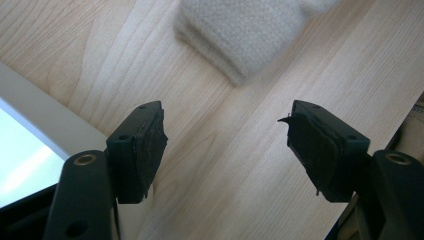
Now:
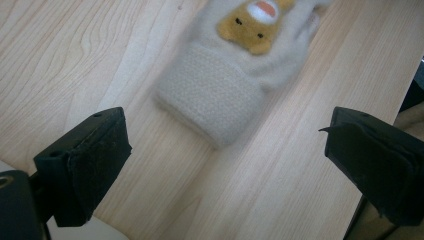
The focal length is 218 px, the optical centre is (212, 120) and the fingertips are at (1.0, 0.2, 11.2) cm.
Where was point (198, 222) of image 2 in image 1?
[211, 158]
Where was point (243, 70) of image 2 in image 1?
out of view
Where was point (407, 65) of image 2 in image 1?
out of view
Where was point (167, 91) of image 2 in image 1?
[191, 10]
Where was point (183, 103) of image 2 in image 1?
[207, 25]
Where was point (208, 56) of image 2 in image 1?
out of view
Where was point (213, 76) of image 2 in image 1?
out of view
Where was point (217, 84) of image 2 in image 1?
[246, 4]
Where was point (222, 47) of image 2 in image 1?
out of view
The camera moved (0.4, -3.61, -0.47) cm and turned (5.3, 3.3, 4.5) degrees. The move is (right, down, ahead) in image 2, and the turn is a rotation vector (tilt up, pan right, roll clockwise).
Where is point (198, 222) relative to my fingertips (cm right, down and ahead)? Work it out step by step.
In image 1: (211, 158)
Lens distortion: small
With the camera's turn undone = (211, 158) rotated by (-5.3, -3.3, -4.5) degrees = (202, 180)
Parallax in y = 180 - 222 = -42 px
Pixels from centre = 180 - 120 = 60 px
Depth = (focal length × move down - pixels from centre × move ahead) / parallax = (218 × (-3.61) - 60 × (-0.47)) / (-42) = (-786.98 - (-28.2)) / (-42) = -758.78 / (-42) = 18.1 cm
Right of the camera = (x - centre x) × depth / focal length = (198 - 212) × 18.1 / 218 = -1.2 cm
Down from the camera = (y - centre y) × depth / focal length = (222 - 120) × 18.1 / 218 = 8.5 cm
From the fingertips = (right, down, depth) - fingertips = (-1.2, 8.5, 18.1) - (1.0, 0.2, 11.2) = (-2.2, 8.3, 6.9) cm
Is that point where the fingertips would close? no
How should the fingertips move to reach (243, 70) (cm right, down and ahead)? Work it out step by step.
In image 1: out of view, so can't triangulate
Estimated depth ≈ 15.6 cm
Right of the camera = (x - centre x) × depth / focal length = (243 - 212) × 15.6 / 218 = 2.2 cm
Down from the camera = (y - centre y) × depth / focal length = (70 - 120) × 15.6 / 218 = -3.6 cm
From the fingertips = (right, down, depth) - fingertips = (2.2, -3.6, 15.6) - (1.0, 0.2, 11.2) = (1.2, -3.8, 4.4) cm
Is that point where the fingertips would close? no
